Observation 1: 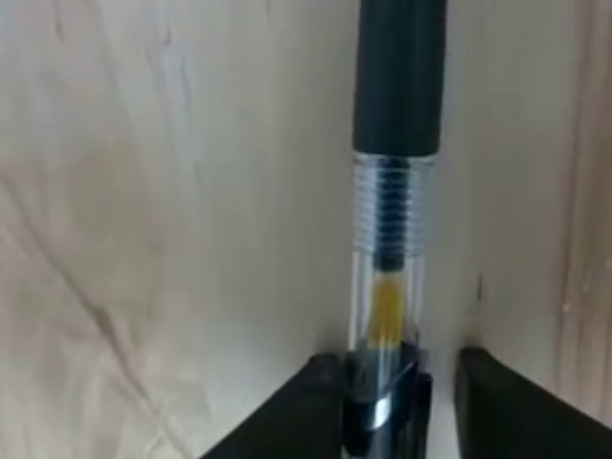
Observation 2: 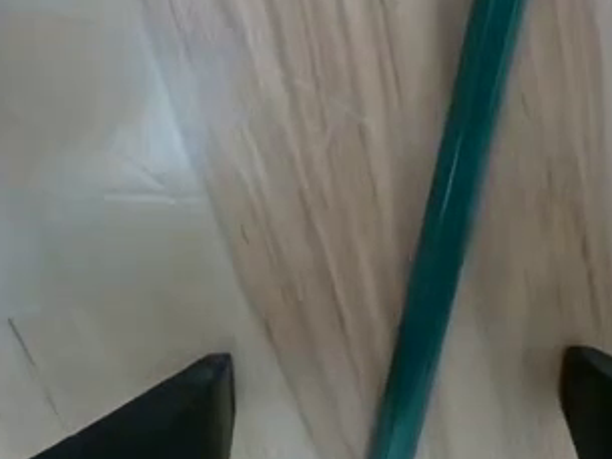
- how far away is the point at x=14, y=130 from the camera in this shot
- around 10.0 centimeters
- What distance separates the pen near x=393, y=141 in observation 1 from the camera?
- around 7.8 centimeters
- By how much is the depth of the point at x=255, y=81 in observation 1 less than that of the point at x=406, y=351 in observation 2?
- 2.1 centimeters
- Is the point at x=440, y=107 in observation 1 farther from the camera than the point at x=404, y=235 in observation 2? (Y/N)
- N
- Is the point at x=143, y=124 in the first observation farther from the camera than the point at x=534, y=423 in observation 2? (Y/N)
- N
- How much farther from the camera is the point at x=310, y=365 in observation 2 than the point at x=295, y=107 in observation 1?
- 2.3 centimeters
